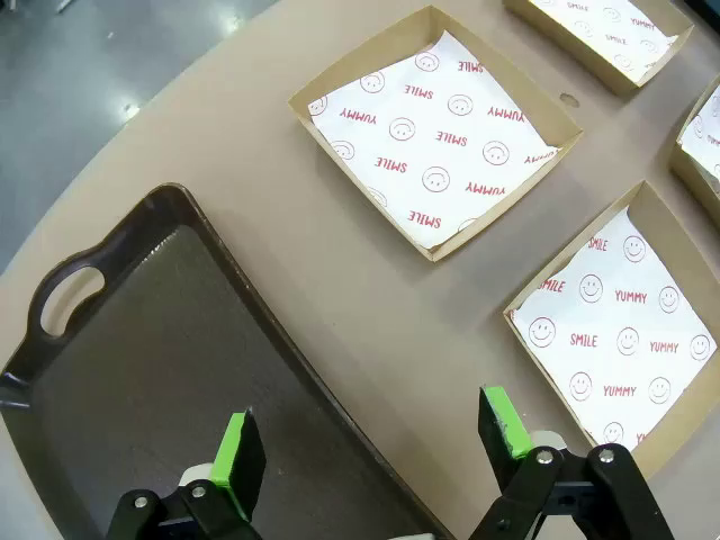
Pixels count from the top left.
direct distance pixel x=27, y=117–the tan table near x=339, y=271	158.5 cm
camera proximity the tan table near x=339, y=271 vs pixel x=27, y=117	The tan table near x=339, y=271
farther of the dark brown plastic tray near x=134, y=339 and pixel x=649, y=285	The dark brown plastic tray near x=134, y=339
3D distance between the dark brown plastic tray near x=134, y=339 and pixel x=587, y=50	39.2 cm
measured depth of pixel x=646, y=104	24.2 cm
pixel x=53, y=520 ↔ pixel x=54, y=515 distance	0.5 cm
pixel x=649, y=332 ↔ pixel x=649, y=285 distance	3.2 cm
